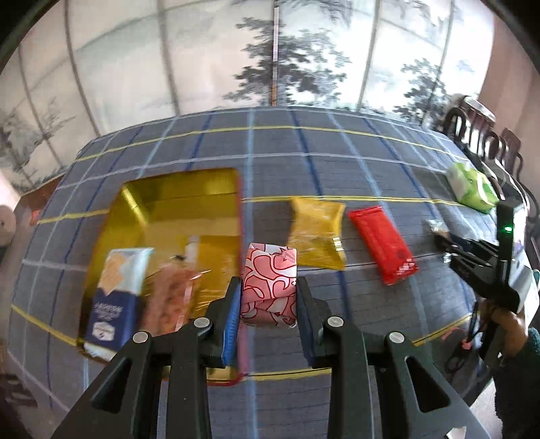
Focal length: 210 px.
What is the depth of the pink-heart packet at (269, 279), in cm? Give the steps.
True size ~ 4.6 cm
Edges: (267, 325), (272, 244)
Apparent size = sqrt((272 - 267)**2 + (325 - 244)**2) = 81 px
Distance = focal length * true size / apparent size = 210 * 4.6 / 81 = 11.9 cm
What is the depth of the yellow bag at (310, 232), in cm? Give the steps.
True size ~ 5.8 cm
Edges: (291, 230), (339, 236)
Apparent size = sqrt((339 - 291)**2 + (236 - 230)**2) = 48 px
Distance = focal length * true size / apparent size = 210 * 5.8 / 48 = 25.4 cm
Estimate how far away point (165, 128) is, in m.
0.433
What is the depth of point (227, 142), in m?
0.377
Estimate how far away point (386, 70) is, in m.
0.730
